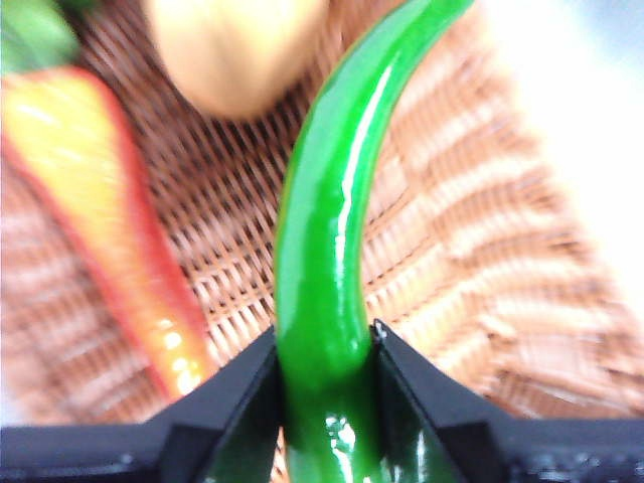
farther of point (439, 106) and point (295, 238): Point (439, 106).
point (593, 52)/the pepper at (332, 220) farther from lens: Point (593, 52).
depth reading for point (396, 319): 21 cm.
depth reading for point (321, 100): 10 cm.
